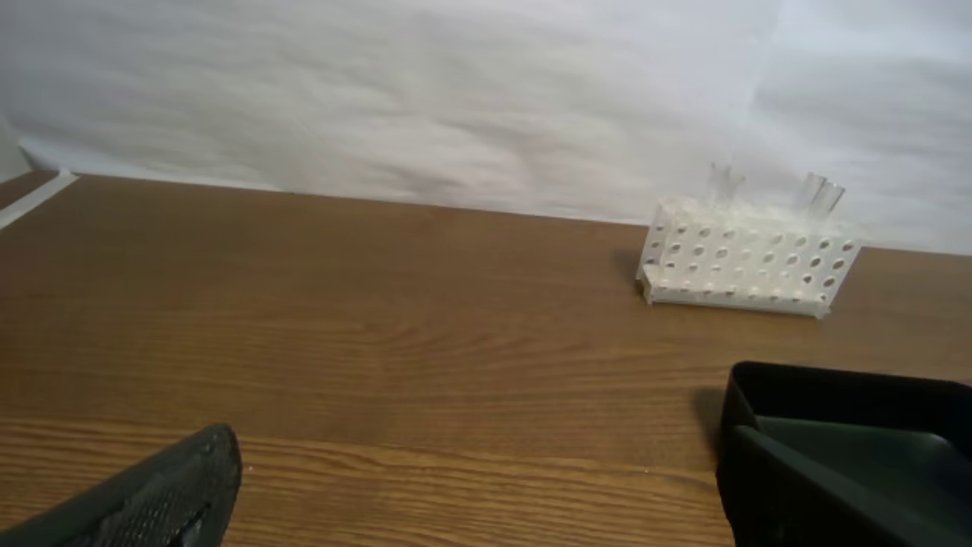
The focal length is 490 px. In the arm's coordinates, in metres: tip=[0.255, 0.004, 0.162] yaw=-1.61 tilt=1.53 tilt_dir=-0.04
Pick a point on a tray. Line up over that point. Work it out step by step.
Tray: at (851, 389)
Spot straight below the gripper: below the image
Error right in the image ~ 0.256 m
Error up in the image ~ 0.201 m
Image right, in the arm's axes = (cos(yaw), sin(yaw)) = (cos(-1.61), sin(-1.61)) = (-0.039, -0.999)
Image up, in the arm's axes = (-sin(yaw), cos(yaw)) = (0.999, -0.039)
Move = error right * image right + error up * image up = 0.256 * (-0.039, -0.999) + 0.201 * (0.999, -0.039) = (0.191, -0.264) m
New position = tip + move = (0.255, 0.004) + (0.191, -0.264) = (0.446, -0.260) m
Distance to move = sqrt(0.191**2 + (-0.264)**2) = 0.326 m
Lined up before moving (within 0.02 m)? 0.326 >= 0.02, so no
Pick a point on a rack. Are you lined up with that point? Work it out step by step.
Rack: at (747, 259)
Spot straight below the gripper: below the image
Error right in the image ~ 0.240 m
Error up in the image ~ 0.352 m
Image right, in the arm's axes = (cos(yaw), sin(yaw)) = (cos(-1.61), sin(-1.61)) = (-0.039, -0.999)
Image up, in the arm's axes = (-sin(yaw), cos(yaw)) = (0.999, -0.039)
Move = error right * image right + error up * image up = 0.240 * (-0.039, -0.999) + 0.352 * (0.999, -0.039) = (0.342, -0.253) m
New position = tip + move = (0.255, 0.004) + (0.342, -0.253) = (0.597, -0.249) m
Distance to move = sqrt(0.342**2 + (-0.253)**2) = 0.425 m
Lined up (within 0.02 m)? 0.425 >= 0.02, so no
